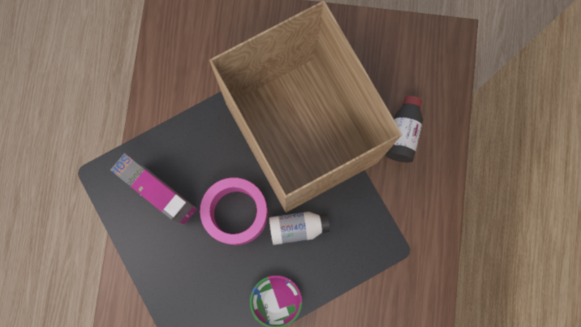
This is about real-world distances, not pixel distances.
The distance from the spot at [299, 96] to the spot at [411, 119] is 194 mm.
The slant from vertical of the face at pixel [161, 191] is 90°.
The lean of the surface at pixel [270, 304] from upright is 89°.
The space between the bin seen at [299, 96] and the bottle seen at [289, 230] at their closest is 6 mm.
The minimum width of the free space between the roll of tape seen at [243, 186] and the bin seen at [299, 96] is 21 mm.
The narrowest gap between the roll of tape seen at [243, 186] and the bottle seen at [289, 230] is 4 mm.
